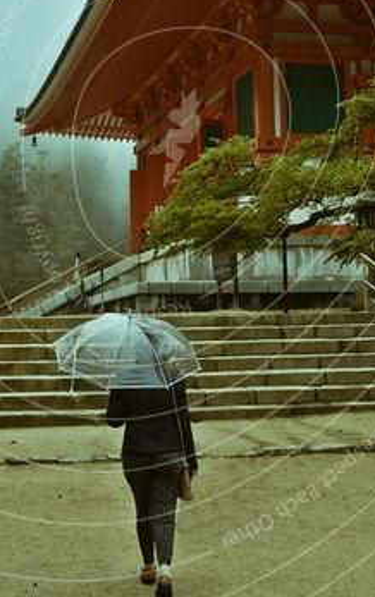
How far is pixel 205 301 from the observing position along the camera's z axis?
15584mm

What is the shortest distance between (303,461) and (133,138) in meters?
20.4

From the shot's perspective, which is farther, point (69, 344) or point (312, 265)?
point (312, 265)

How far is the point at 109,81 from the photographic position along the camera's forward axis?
23.1m

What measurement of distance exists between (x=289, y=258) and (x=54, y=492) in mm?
9789

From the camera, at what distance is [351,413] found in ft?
34.7

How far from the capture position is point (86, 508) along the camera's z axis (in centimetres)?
655

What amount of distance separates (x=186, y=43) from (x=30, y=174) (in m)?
45.0

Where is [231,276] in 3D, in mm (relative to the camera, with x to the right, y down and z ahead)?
(651, -344, 15474)

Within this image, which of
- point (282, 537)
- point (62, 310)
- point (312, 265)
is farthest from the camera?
point (62, 310)

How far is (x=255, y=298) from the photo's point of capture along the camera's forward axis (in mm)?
15733

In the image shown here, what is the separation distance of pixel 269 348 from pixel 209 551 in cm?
680

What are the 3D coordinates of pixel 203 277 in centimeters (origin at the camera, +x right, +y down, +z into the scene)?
(25, -33, 1599)

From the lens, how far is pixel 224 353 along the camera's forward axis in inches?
480

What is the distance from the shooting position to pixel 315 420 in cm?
1019

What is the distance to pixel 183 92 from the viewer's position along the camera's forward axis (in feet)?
71.8

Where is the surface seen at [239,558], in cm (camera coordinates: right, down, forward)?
(26, 130, 542)

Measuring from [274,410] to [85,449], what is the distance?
2.67 metres

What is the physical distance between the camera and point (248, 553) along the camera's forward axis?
5505mm

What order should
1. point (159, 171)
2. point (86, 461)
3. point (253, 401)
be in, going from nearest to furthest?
1. point (86, 461)
2. point (253, 401)
3. point (159, 171)

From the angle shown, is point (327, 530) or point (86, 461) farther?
point (86, 461)

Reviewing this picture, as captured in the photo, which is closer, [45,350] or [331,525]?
[331,525]

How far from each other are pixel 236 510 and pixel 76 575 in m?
1.61
